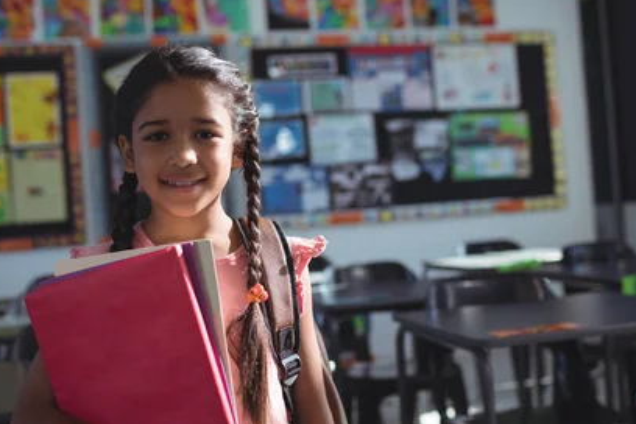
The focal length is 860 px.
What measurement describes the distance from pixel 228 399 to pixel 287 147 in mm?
4519

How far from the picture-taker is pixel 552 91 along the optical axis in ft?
18.9

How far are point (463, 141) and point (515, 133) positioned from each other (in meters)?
0.37

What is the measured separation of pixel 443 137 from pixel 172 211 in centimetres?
462

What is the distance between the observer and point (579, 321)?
2096mm

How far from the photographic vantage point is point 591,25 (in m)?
6.12

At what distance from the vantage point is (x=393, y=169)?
214 inches

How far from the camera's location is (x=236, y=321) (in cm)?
104

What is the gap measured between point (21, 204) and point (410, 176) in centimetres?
238

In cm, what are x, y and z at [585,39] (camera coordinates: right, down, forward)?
(187, -121, 612)

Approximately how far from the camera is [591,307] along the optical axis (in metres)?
2.33

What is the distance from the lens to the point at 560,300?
2.52 metres

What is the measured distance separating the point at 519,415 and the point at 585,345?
1457mm

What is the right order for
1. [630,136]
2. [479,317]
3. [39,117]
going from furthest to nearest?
1. [630,136]
2. [39,117]
3. [479,317]

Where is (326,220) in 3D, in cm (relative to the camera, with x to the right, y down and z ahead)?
(5, 5, 531)

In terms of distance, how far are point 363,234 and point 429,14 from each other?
1.47 meters

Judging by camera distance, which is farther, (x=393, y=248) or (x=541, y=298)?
(x=393, y=248)

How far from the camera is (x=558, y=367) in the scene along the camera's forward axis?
243cm

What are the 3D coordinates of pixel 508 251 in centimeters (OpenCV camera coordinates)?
(105, 22, 480)

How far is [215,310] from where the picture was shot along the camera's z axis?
822mm

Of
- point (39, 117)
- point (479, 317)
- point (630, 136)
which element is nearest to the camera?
point (479, 317)

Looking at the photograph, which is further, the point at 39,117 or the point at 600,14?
the point at 600,14
